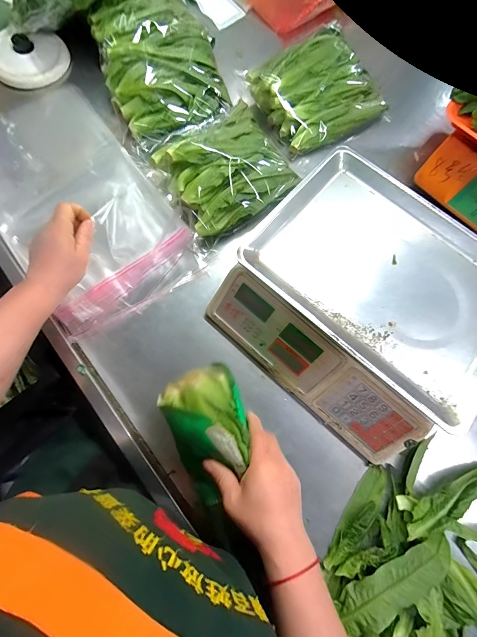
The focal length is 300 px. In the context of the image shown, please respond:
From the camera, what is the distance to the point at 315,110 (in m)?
0.53

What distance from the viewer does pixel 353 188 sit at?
0.43m

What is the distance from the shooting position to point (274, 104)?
52.5 centimetres

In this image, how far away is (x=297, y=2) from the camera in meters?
0.64

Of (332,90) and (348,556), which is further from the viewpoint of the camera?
(332,90)

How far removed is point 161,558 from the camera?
0.744 feet

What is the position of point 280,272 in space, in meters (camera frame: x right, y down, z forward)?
(0.054, -0.060, 0.390)

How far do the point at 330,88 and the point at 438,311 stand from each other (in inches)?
17.02

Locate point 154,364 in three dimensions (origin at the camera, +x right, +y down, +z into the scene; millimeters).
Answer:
(-128, 70, 457)

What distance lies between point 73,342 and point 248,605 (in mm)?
382

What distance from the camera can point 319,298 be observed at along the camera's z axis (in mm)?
387

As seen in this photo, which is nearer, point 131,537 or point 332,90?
point 131,537

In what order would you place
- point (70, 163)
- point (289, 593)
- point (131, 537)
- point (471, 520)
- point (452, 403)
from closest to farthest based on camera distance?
1. point (131, 537)
2. point (289, 593)
3. point (452, 403)
4. point (471, 520)
5. point (70, 163)

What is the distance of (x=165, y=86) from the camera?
50.6 centimetres

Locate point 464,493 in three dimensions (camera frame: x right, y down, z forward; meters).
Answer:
(0.308, 0.238, 0.407)

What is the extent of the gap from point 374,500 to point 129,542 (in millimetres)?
338

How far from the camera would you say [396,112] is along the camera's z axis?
900 millimetres

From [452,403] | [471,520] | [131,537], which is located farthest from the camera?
[471,520]

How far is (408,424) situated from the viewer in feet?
1.23

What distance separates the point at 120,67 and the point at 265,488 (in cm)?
67.8

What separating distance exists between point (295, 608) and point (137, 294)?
41.9cm

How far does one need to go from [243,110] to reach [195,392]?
0.48 meters

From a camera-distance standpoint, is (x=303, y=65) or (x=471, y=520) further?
(x=303, y=65)
